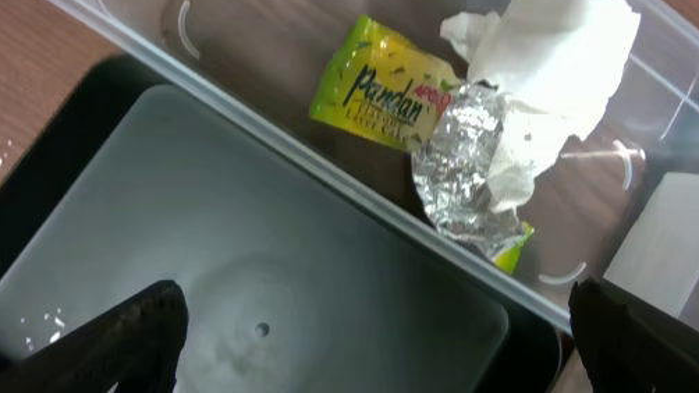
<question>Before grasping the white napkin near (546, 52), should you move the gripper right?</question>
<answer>Yes</answer>
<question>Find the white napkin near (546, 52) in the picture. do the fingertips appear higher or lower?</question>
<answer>Lower</answer>
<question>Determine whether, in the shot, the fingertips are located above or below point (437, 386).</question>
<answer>Above</answer>
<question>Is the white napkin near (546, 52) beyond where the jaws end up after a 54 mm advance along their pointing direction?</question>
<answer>Yes</answer>
